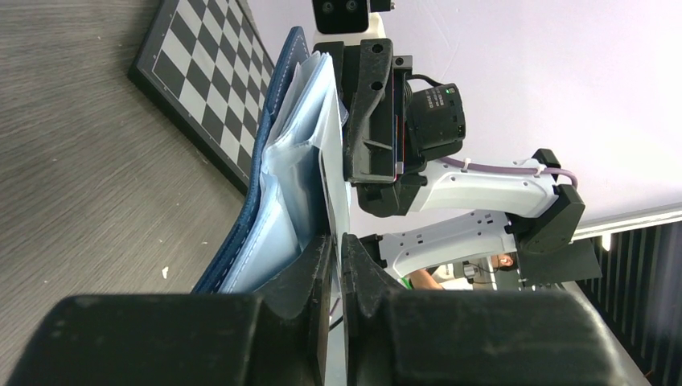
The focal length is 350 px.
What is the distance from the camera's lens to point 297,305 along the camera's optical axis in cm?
7.1

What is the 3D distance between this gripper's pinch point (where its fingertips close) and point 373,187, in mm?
221

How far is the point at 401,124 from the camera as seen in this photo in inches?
10.40

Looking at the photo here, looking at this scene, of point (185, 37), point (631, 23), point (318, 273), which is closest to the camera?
point (318, 273)

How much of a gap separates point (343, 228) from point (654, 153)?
3.155 ft

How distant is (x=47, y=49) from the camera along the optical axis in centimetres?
23.8

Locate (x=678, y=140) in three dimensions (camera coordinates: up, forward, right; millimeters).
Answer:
(119, 766, 751)

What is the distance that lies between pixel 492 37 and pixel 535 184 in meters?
0.413

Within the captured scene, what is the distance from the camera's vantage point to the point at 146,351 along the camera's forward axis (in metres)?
0.031

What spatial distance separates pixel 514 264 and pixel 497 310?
3.956ft

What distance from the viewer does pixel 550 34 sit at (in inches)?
26.76

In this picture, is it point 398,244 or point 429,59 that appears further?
point 429,59

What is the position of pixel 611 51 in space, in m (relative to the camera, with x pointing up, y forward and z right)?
(0.286, 0.690, 0.544)

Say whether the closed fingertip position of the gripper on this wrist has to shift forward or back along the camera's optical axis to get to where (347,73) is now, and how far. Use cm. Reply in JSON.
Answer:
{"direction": "forward", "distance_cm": 9.4}

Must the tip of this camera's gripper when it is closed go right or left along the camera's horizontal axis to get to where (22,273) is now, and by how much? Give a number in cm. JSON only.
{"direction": "left", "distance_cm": 17.5}

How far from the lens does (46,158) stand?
0.220 metres

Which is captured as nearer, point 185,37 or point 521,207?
point 185,37

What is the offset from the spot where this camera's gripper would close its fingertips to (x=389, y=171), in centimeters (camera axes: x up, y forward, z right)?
(3.4, 9.4, 3.7)

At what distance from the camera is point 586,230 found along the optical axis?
873mm

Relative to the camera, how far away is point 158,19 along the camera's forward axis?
335mm

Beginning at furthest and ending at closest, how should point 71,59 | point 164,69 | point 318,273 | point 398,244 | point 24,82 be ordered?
point 398,244, point 164,69, point 71,59, point 24,82, point 318,273

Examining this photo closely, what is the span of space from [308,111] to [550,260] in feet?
3.703

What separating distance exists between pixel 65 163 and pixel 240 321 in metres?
0.265

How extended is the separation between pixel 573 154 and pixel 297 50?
0.857 meters

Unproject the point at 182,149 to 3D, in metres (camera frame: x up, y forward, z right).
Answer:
(0.046, 0.359, -0.164)

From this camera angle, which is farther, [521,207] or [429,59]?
[429,59]

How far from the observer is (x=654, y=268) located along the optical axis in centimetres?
285.1
